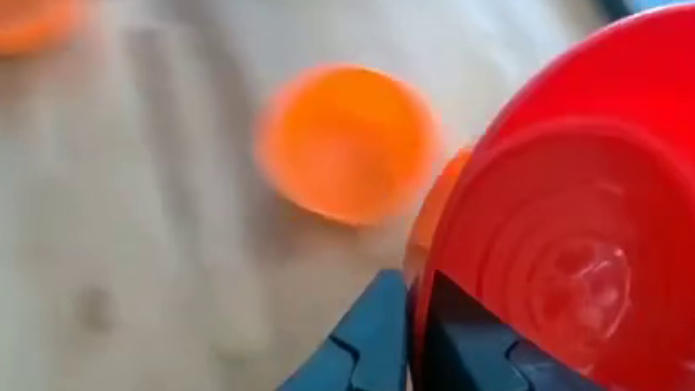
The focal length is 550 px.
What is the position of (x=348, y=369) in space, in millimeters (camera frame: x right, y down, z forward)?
(0, 21, 65)

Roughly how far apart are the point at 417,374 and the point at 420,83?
391 millimetres

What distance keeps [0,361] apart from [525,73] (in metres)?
0.447

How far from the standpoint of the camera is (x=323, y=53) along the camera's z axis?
0.460 metres

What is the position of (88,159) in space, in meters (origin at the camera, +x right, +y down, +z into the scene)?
(-0.193, -0.027, 0.412)

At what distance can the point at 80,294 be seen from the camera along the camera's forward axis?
0.376m

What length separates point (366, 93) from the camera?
408mm

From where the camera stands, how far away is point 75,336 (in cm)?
36.5

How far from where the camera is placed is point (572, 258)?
0.138 metres

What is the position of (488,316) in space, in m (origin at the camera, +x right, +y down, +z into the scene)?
(0.021, 0.018, 0.081)

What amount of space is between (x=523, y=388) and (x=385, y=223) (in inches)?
13.77

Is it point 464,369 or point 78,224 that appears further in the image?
point 78,224

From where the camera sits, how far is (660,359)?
14.3cm

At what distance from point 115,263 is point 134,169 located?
0.238ft

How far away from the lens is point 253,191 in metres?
0.412

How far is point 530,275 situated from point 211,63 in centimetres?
37.3

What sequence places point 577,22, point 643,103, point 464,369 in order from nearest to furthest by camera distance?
1. point 464,369
2. point 643,103
3. point 577,22

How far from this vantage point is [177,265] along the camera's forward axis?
15.25 inches

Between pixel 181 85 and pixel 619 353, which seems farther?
pixel 181 85

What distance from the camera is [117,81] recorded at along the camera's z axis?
1.438 feet

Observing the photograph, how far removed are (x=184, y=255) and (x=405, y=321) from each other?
33.4 centimetres

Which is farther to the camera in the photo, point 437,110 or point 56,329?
point 437,110

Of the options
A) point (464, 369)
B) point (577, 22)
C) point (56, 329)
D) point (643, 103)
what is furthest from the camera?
point (577, 22)
